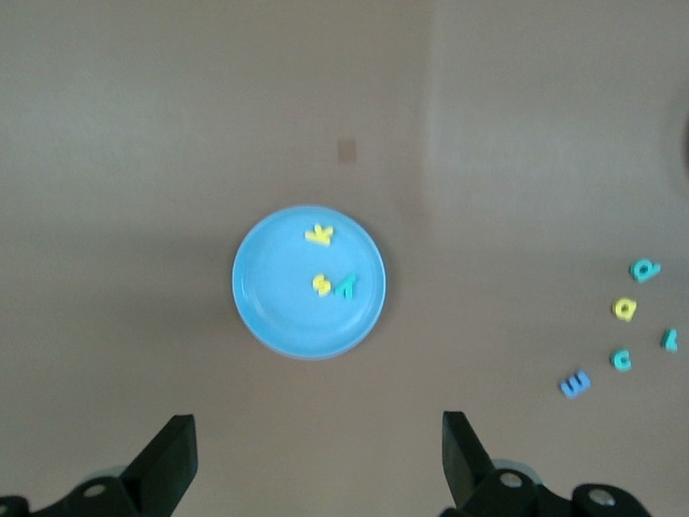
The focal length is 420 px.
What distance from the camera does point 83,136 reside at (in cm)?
53.9

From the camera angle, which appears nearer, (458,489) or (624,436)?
(458,489)

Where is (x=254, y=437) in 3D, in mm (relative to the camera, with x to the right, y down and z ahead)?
(-136, 254, 605)

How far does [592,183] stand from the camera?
20.75 inches

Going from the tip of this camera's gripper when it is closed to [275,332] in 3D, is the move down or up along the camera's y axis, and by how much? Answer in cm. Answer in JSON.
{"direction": "down", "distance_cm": 3.1}

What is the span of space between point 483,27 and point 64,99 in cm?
53.6

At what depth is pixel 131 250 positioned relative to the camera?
0.563m

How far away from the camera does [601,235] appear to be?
538mm

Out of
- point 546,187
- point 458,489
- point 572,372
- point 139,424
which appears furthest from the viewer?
point 139,424

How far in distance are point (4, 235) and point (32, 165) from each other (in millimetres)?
106

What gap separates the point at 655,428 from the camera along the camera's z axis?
58.0cm

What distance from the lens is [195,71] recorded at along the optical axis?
52.0 centimetres

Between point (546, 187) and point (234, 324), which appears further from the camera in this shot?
point (234, 324)

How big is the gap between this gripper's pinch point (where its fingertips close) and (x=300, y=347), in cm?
40.3

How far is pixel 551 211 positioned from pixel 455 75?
8.29 inches

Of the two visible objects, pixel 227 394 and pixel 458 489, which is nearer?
pixel 458 489

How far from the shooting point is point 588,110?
0.512m

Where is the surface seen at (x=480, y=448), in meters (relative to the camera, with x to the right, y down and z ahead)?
(0.039, 0.054, 0.121)

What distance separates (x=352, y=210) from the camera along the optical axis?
54.4 cm

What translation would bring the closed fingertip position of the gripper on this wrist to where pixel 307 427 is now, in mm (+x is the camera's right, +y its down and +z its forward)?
(-48, 173, 435)

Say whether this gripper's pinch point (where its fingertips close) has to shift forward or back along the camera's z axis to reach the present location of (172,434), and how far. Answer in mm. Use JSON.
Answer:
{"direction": "back", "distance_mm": 31}

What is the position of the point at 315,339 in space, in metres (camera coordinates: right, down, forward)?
(-0.043, 0.103, 0.563)

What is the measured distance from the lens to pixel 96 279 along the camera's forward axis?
0.572 m

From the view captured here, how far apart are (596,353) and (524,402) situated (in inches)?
4.62

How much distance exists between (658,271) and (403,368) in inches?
14.15

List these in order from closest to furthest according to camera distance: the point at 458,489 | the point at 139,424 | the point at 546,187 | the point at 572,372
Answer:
the point at 458,489 < the point at 546,187 < the point at 572,372 < the point at 139,424

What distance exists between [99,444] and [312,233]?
0.453m
